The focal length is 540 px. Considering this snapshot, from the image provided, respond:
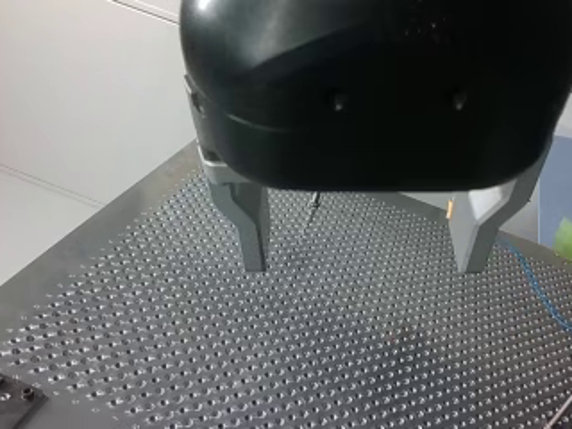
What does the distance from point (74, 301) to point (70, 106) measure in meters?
1.291

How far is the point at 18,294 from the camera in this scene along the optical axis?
603mm

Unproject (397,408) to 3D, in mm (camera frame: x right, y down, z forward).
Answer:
(123, 214, 588)

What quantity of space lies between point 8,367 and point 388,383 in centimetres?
39.2

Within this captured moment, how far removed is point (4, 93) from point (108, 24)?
0.467 metres

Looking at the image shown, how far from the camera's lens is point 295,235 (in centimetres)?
82.9

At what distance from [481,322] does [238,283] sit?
34.9cm

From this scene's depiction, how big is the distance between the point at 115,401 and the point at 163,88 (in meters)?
1.255

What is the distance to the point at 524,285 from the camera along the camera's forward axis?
866 mm

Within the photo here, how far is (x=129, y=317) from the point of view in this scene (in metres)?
0.611

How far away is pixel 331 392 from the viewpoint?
58.5cm

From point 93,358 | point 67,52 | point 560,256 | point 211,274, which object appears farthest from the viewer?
point 67,52

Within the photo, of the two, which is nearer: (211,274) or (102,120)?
(211,274)

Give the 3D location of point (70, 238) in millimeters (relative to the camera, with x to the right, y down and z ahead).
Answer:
(-267, 30, 698)

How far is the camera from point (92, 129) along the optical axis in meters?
1.771

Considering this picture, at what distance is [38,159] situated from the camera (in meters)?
1.890

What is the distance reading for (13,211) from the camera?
1.850 m

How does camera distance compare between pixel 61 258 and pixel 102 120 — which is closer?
pixel 61 258

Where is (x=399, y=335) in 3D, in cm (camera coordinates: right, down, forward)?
(14.7, 15.6, 69.1)

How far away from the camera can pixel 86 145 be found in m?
1.808

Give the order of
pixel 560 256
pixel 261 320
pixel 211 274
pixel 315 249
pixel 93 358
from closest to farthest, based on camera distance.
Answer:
pixel 93 358
pixel 261 320
pixel 211 274
pixel 315 249
pixel 560 256

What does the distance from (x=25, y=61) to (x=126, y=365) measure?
4.739 ft
